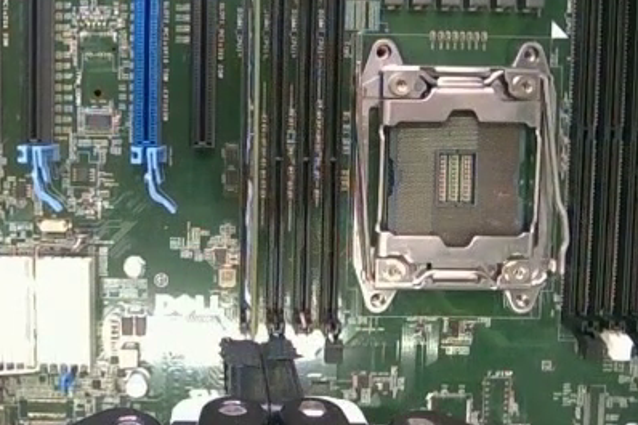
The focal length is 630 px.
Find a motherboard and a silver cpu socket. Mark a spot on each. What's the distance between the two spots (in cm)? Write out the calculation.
Motherboard: pixel (310, 63), depth ≈ 23.5 cm
Silver cpu socket: pixel (460, 207), depth ≈ 23.7 cm
Gap in the image plane ≈ 7.8 cm
Depth gap = 23.7 - 23.5 = 0.2 cm
Straight-line distance = √(gap in the image plane² + depth gap²) = √(7.8² + 0.2²) = 7.8 cm
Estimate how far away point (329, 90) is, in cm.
23.5
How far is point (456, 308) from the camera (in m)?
0.242
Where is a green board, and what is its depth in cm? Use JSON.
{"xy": [452, 352], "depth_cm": 24.3}
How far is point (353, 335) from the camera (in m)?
0.243
